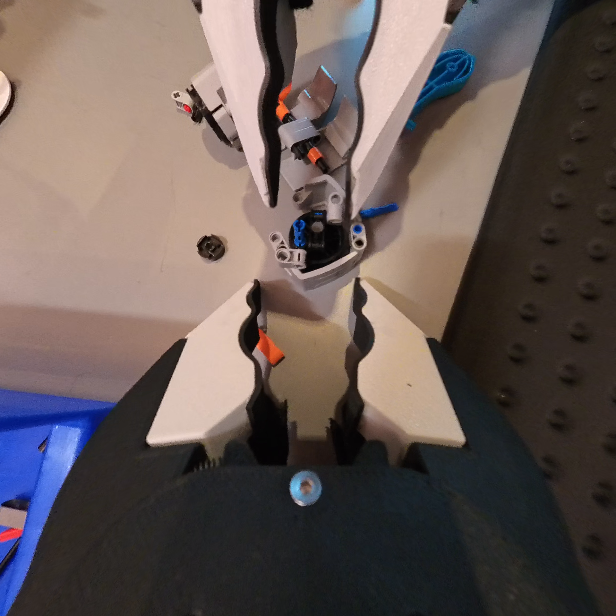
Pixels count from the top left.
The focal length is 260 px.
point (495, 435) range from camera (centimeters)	6.2
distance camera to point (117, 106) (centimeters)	18.5
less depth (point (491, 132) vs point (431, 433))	point (431, 433)
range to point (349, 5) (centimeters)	19.5
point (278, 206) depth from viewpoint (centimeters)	16.6
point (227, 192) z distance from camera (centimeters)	16.9
